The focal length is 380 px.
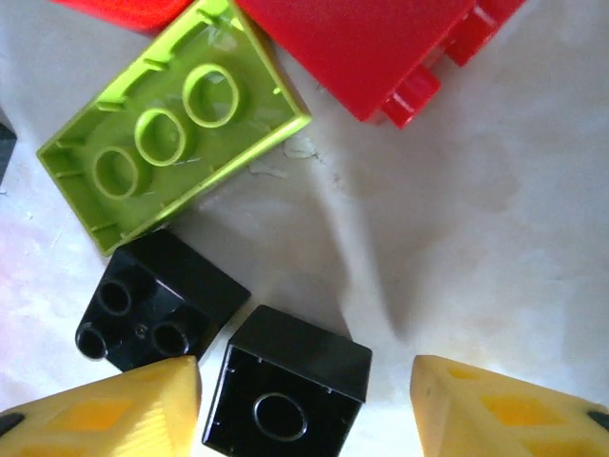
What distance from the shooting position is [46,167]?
9.7 centimetres

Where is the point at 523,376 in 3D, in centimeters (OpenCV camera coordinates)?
(5.3, 3.5, 8.9)

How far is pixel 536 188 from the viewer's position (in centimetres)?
7.9

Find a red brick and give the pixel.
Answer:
(381, 48)

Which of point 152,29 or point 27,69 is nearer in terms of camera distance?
point 152,29

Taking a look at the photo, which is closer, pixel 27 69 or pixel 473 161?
pixel 473 161

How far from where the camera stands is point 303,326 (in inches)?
3.85

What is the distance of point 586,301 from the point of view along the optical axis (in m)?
0.082

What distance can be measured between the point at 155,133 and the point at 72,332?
0.078 m

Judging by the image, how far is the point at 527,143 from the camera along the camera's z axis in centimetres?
7.7

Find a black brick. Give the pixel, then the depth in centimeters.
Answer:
(285, 395), 8.4 centimeters

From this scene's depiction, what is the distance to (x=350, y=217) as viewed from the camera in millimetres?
91

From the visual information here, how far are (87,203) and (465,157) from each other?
0.314 ft

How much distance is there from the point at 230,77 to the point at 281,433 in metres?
0.082

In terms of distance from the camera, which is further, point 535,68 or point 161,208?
point 161,208

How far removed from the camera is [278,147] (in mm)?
91

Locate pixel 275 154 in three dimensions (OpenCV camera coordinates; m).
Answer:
(-0.007, -0.019, 0.092)

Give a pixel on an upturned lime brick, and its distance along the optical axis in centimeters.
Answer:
(171, 124), 9.2 centimeters

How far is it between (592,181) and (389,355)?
0.060 meters

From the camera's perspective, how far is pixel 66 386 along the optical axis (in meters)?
0.132
